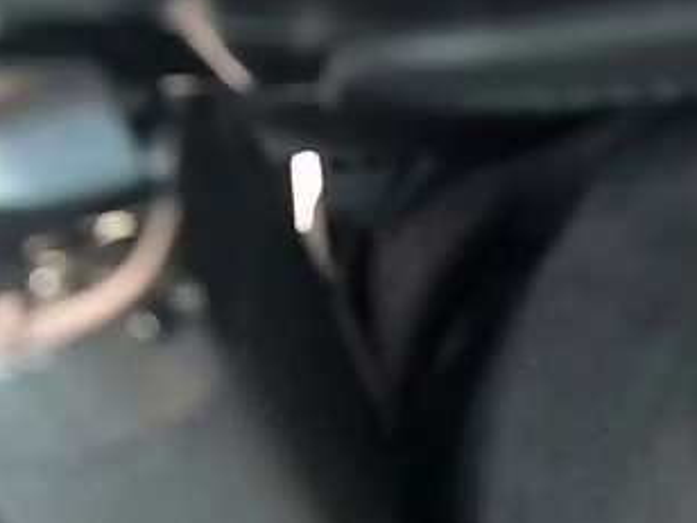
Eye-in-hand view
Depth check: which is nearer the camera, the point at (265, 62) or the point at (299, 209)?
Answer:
The point at (265, 62)
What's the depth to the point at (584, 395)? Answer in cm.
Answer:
6.9 cm
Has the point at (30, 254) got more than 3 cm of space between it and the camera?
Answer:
Yes
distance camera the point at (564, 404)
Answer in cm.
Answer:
6.9 cm
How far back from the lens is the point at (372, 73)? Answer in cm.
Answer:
5.1 cm
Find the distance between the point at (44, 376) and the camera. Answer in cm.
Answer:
4.9 cm
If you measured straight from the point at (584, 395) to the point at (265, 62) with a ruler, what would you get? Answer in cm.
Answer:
4.5 cm
